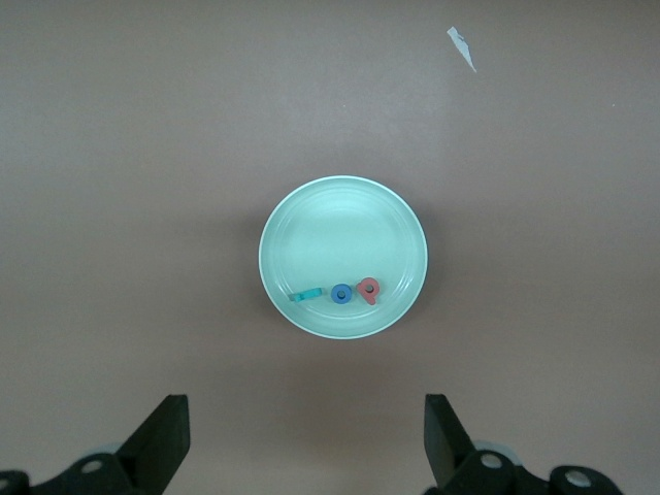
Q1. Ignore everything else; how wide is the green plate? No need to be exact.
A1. 8 inches or so.

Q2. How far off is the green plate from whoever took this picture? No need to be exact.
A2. Estimated at 19 inches.

